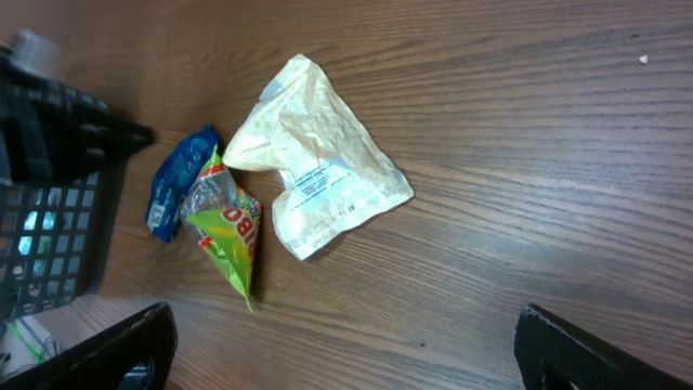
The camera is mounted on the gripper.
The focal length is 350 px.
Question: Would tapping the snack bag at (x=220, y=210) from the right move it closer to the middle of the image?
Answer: No

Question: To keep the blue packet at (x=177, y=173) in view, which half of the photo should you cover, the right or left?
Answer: Right

